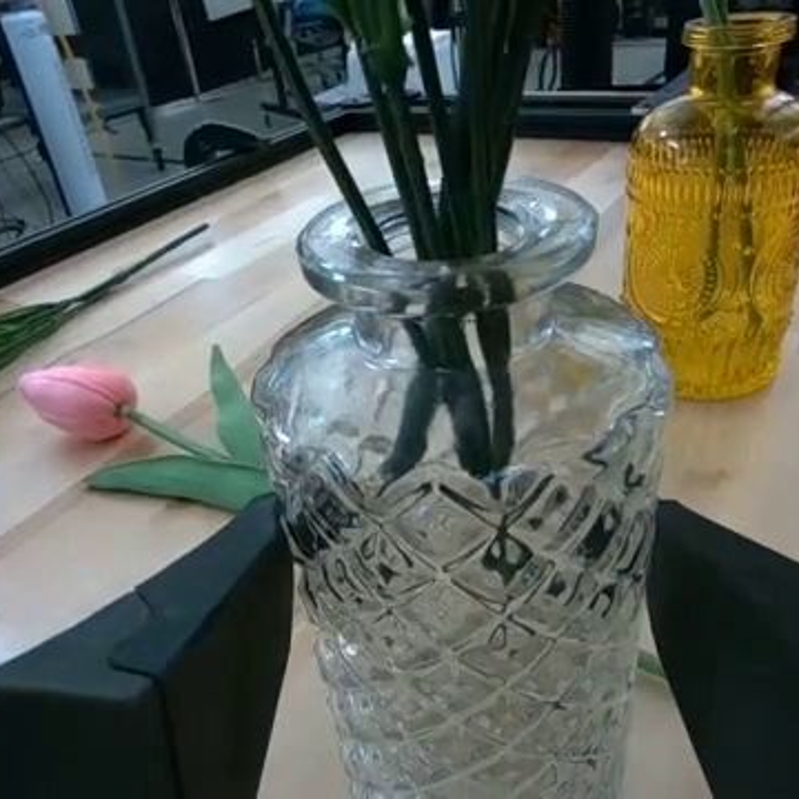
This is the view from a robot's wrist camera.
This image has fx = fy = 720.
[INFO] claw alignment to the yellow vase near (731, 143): 0.096 meters right; 0.057 meters up
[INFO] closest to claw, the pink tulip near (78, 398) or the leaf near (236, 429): the leaf
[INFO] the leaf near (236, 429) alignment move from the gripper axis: 0.073 meters left; 0.045 meters down
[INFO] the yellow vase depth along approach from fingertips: 0.152 meters
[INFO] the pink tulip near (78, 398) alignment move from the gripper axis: 0.141 meters left; 0.039 meters down
